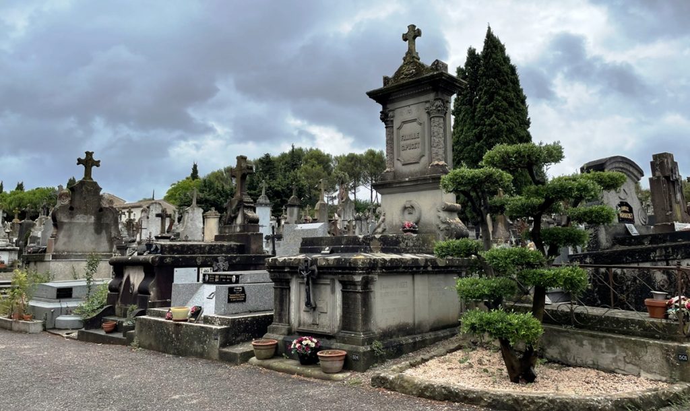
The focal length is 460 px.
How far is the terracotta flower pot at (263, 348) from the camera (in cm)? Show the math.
Edge pixels: (251, 345), (277, 345)
True size ≈ 37.8 cm
Size in pixels = 277 - 251 = 26 px
Depth = focal length × true size / size in pixels = 460 × 37.8 / 26 = 668.8 cm
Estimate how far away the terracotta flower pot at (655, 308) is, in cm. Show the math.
Edge pixels: (644, 304), (667, 304)
True size ≈ 25.2 cm
Size in pixels = 667 - 644 = 23 px
Depth = focal length × true size / size in pixels = 460 × 25.2 / 23 = 504.0 cm
